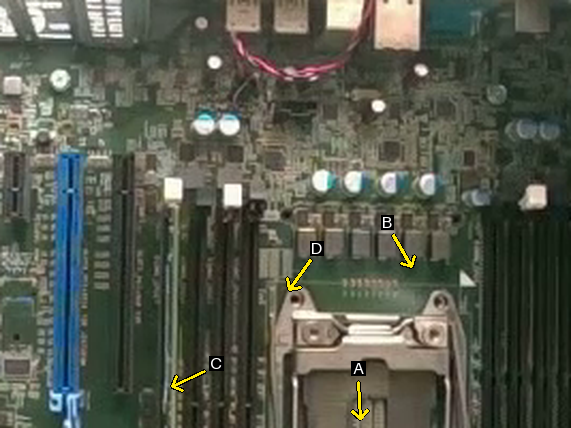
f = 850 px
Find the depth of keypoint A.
approx. 32.7 cm
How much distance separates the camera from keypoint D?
approx. 32.9 cm
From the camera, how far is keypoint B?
approx. 33.9 cm
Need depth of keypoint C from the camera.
approx. 31.4 cm
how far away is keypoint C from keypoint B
approx. 10.4 cm
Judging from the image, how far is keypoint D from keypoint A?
approx. 5.6 cm
